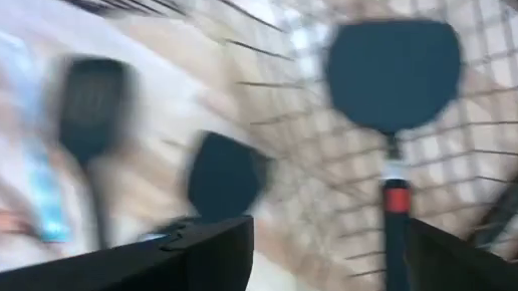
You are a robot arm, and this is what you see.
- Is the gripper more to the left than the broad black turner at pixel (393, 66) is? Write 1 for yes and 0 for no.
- 1
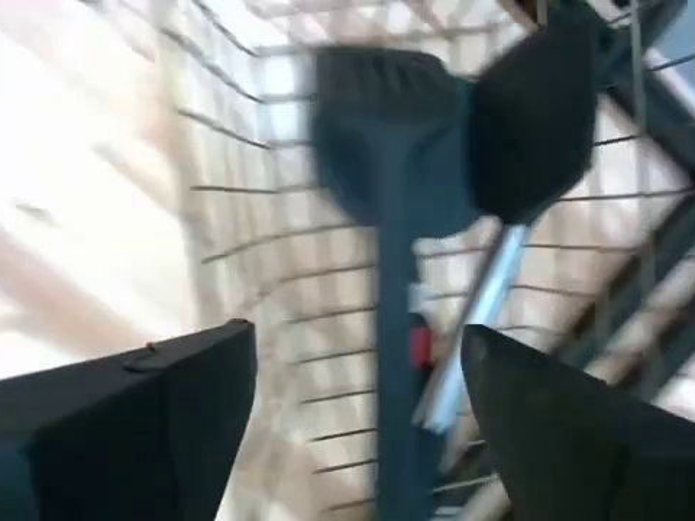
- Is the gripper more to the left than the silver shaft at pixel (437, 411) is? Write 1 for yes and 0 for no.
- 1
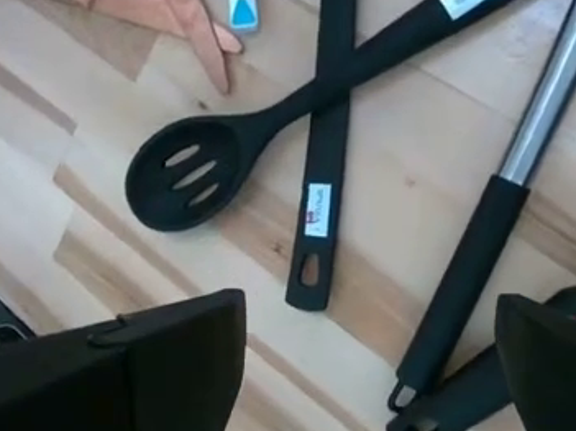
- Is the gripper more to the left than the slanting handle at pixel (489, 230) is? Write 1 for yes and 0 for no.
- 1
